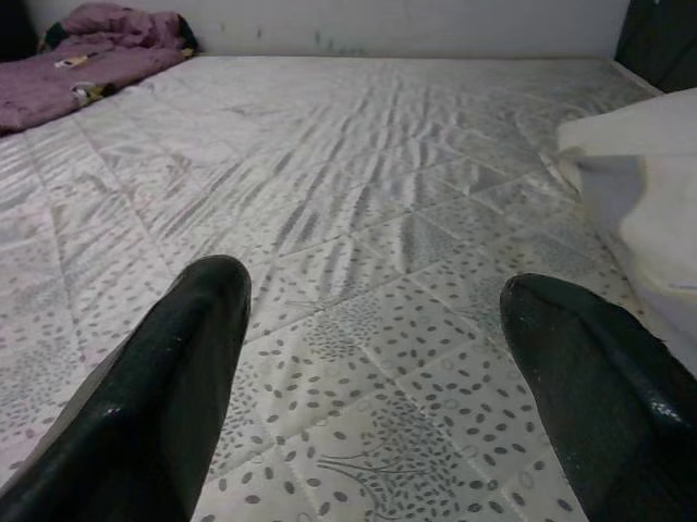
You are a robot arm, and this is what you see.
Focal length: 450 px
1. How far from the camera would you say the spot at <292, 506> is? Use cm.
26.8 cm
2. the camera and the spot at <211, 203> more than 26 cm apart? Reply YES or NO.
YES
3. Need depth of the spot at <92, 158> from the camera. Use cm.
74.5 cm
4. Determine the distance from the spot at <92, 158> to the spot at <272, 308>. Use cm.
54.0 cm
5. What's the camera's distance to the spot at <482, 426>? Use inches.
12.2 in
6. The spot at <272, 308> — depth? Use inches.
16.4 in
